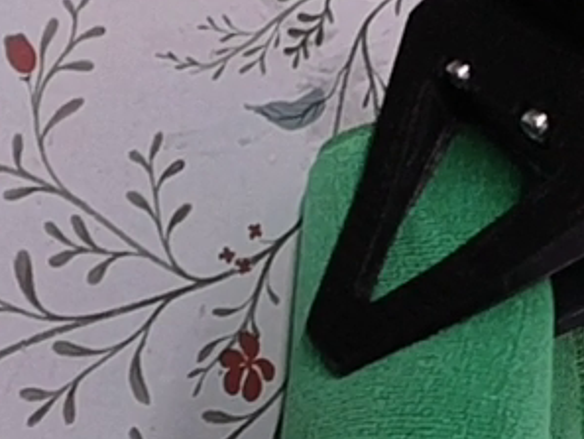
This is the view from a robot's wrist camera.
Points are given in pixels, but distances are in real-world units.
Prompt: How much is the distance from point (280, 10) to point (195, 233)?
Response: About 7.4cm.

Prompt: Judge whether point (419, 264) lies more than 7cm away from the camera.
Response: Yes.

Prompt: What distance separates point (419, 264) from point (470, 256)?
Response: About 1.5cm.

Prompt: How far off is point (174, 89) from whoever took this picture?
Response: About 16.6cm.

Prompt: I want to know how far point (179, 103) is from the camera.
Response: About 16.6cm.

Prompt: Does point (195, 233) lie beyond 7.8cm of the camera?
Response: Yes.

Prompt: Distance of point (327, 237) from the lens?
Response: About 15.8cm.

